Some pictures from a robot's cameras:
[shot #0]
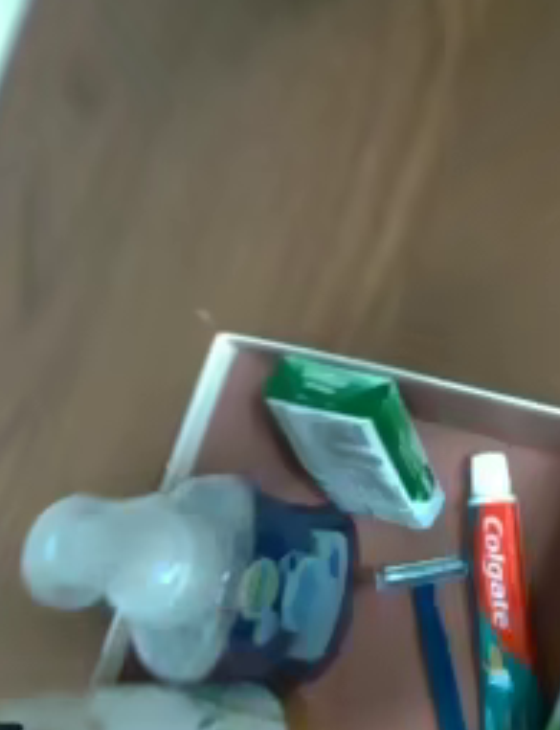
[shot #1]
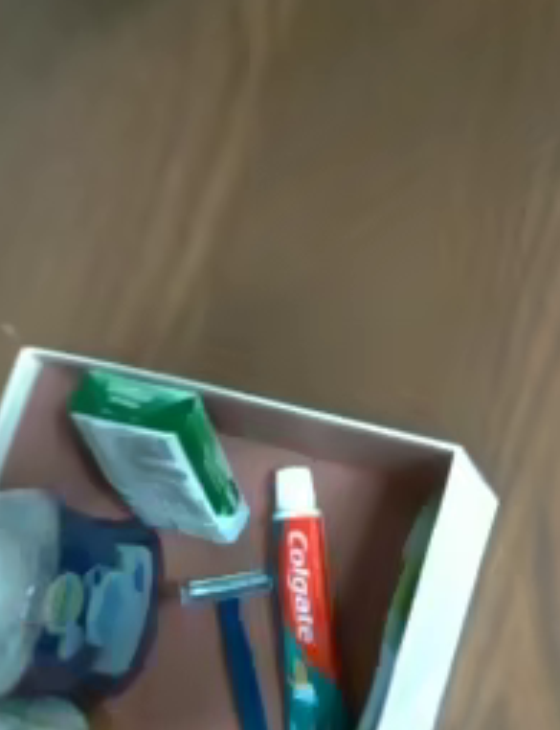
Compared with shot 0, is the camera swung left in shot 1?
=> no
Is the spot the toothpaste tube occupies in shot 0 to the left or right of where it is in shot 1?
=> right
